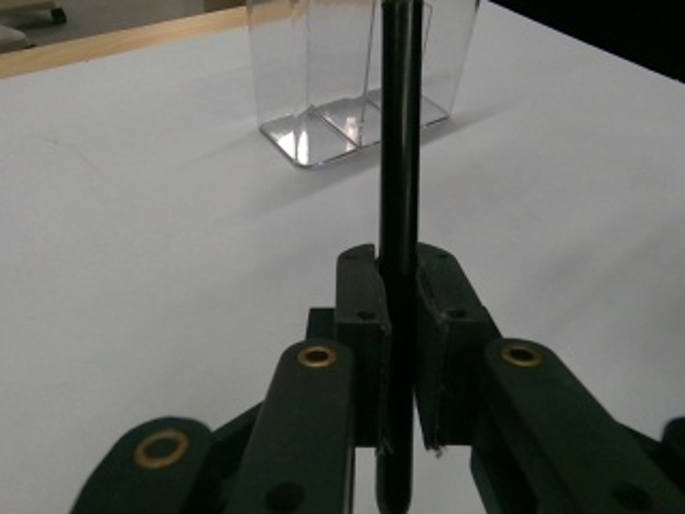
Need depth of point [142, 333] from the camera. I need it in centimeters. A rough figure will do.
20 cm
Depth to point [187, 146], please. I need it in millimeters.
288 mm
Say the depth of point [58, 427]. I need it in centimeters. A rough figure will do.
17 cm
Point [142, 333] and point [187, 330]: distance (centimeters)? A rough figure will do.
2 cm
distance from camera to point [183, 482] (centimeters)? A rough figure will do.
5 cm
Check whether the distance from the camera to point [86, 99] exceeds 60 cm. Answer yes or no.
no
